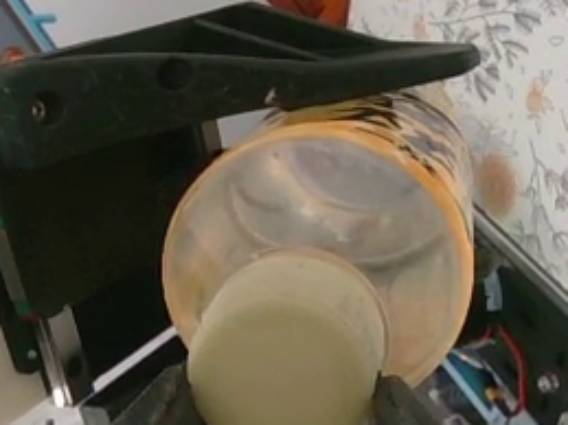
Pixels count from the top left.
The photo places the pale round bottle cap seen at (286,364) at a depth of 13.7 cm.
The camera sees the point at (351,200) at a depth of 17.2 cm.
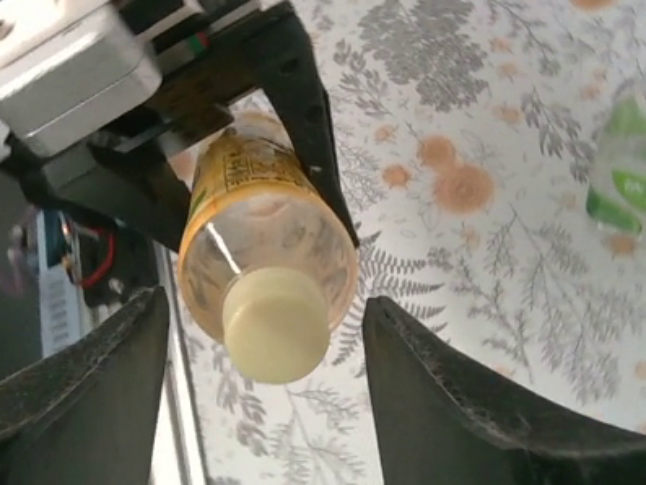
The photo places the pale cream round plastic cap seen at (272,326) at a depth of 17.4 cm.
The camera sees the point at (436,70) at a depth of 57.9 cm.
